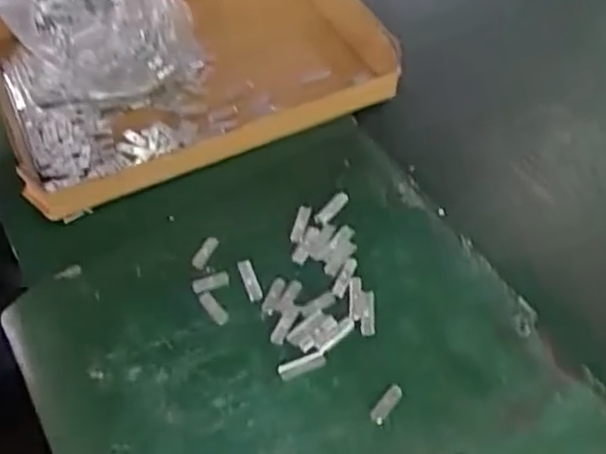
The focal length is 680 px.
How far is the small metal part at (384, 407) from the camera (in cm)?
42.4
